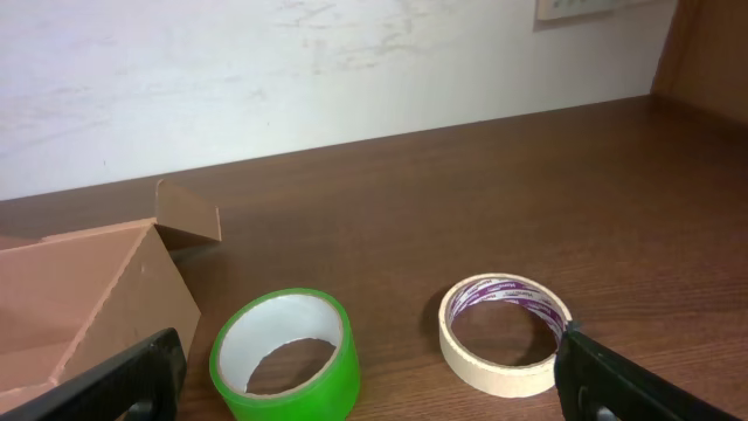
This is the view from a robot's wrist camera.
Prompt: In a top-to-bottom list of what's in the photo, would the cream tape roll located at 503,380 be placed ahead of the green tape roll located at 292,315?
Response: no

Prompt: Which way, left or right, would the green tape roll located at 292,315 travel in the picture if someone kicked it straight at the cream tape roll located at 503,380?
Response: right

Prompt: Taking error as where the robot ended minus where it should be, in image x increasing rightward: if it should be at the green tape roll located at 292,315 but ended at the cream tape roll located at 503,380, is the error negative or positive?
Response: positive

